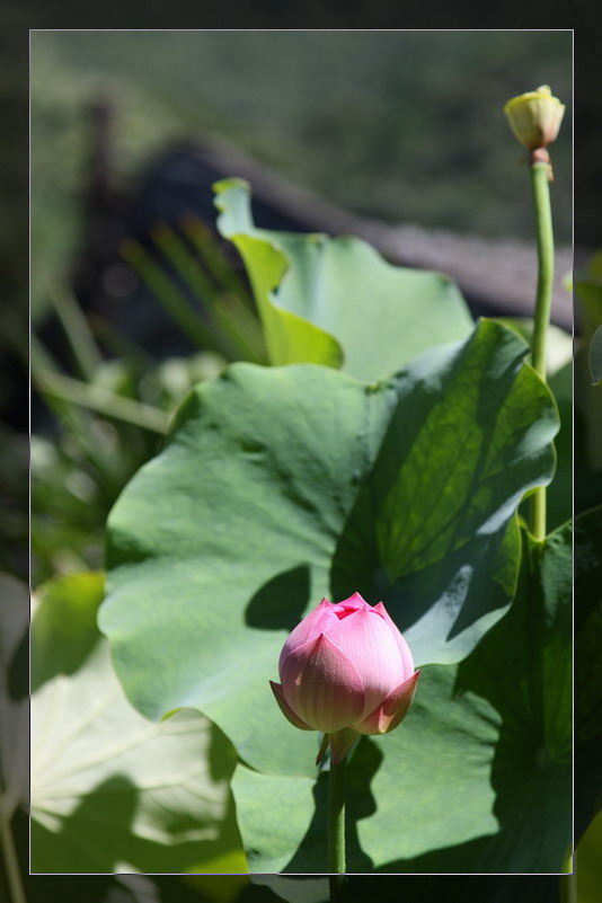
depth at the spot at (519,746) (centimetres) = 83.4
the large lotus leaf at pixel (320,524) distance from viewpoint (centimetres) = 89.7
camera depth of the yellow-green seed pod (centimetres) = 84.2
the spot at (589,462) camera depth (centimetres) = 99.0
range the yellow-green seed pod at pixel (536,117) to the large lotus leaf at pixel (320,524) (centimetres) = 29.9
the tall green stalk at pixel (541,307) distance from viewpoint (centimetres) = 82.5
measured depth of the spot at (231,508) (centimetres) = 90.5
the spot at (249,735) depth estimate (centimetres) = 81.6
